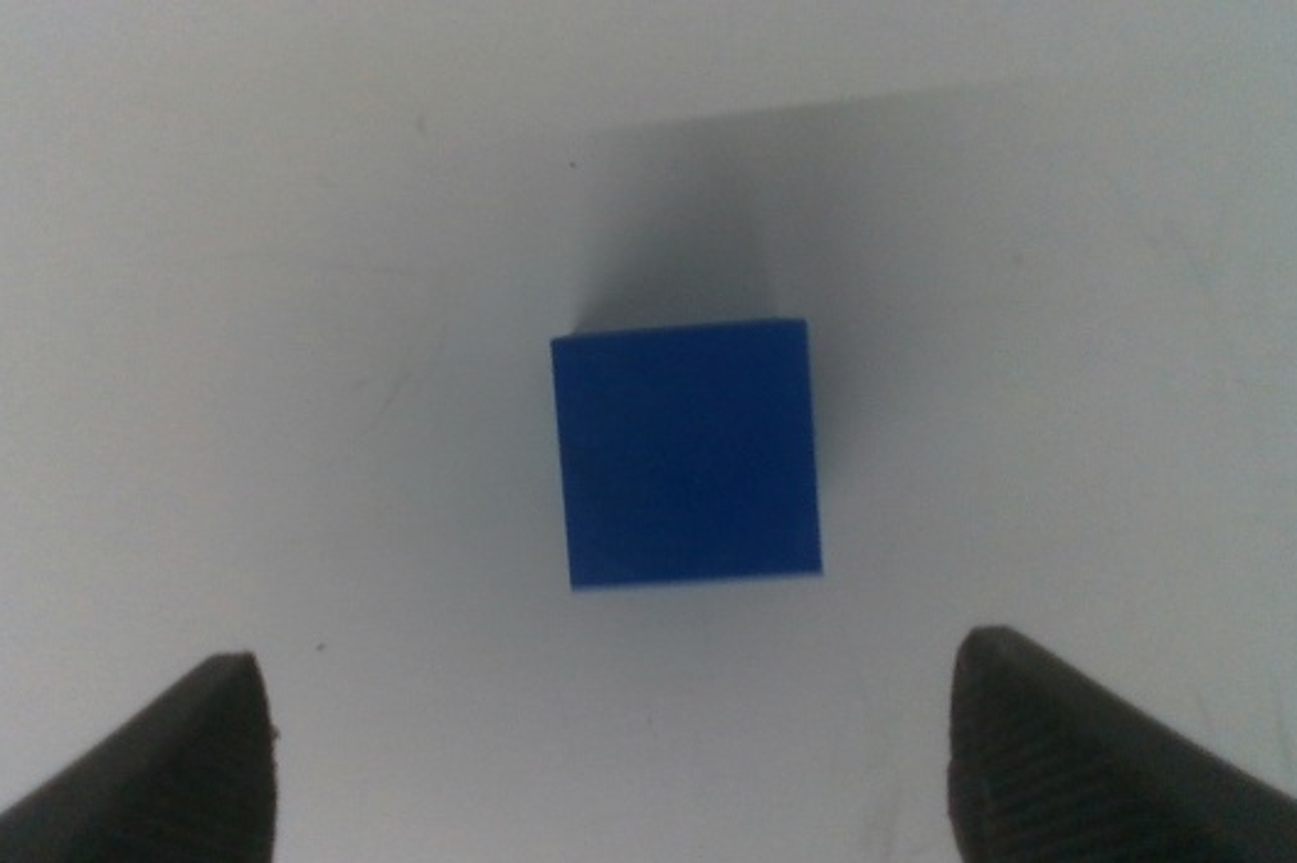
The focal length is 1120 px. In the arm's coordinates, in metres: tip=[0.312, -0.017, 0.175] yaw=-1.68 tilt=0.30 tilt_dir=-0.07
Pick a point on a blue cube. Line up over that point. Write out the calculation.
Blue cube: at (689, 457)
Spot straight below the gripper: (616, 591)
Offset right in the picture ≈ 0.014 m
Offset up in the picture ≈ 0.024 m
Picture right, in the arm's axes = (cos(yaw), sin(yaw)) = (cos(-1.68), sin(-1.68)) = (-0.109, -0.994)
Picture up, in the arm's axes = (-sin(yaw), cos(yaw)) = (0.994, -0.109)
Move = offset right · picture right + offset up · picture up = 0.014 · (-0.109, -0.994) + 0.024 · (0.994, -0.109) = (0.022, -0.017) m
Target = tip + move = (0.312, -0.017) + (0.022, -0.017) = (0.334, -0.034) m
Length of the move = √(0.022² + (-0.017)²) = 0.028 m
Already lined up (within 0.02 m)? 0.028 ≥ 0.02, so no
